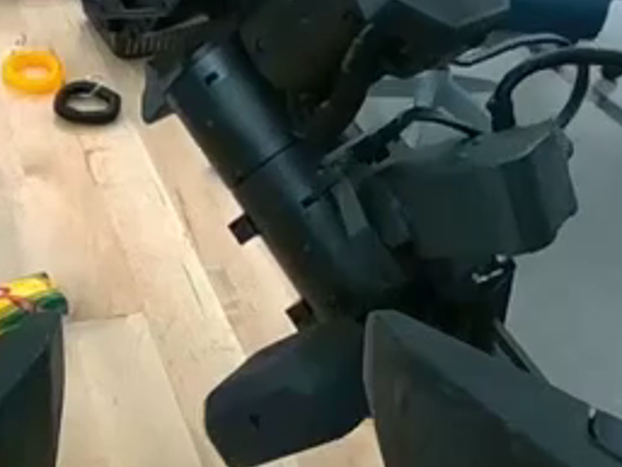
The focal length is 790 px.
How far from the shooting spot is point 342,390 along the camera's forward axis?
0.242 m

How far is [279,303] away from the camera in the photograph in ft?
1.532

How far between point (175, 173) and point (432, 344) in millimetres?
455

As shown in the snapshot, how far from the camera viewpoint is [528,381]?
90 millimetres

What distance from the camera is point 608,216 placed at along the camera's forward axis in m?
2.170

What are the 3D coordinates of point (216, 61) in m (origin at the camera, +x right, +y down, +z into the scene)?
(-0.034, -0.062, 0.281)

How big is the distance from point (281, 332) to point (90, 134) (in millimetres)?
215

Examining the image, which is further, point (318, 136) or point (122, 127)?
point (122, 127)

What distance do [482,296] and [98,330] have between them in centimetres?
21.9

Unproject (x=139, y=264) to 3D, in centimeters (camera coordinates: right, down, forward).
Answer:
(-10.4, 1.9, 46.4)

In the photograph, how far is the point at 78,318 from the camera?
422 millimetres

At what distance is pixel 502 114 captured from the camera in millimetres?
292

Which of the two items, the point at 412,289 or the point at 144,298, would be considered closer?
the point at 412,289

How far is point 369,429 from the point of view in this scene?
1.363 feet

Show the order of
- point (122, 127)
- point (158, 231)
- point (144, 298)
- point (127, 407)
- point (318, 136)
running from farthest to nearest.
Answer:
point (122, 127) > point (158, 231) > point (144, 298) > point (127, 407) > point (318, 136)

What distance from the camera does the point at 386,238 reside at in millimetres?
279

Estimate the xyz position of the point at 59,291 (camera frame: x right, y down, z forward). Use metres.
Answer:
(-0.135, 0.032, 0.407)

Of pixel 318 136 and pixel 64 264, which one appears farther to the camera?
pixel 64 264

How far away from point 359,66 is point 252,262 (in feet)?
0.814

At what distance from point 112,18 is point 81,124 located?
279 mm

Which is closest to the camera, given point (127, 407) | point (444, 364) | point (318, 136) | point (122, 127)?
point (444, 364)

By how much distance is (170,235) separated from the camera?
489 mm

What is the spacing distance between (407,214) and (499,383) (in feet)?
0.625
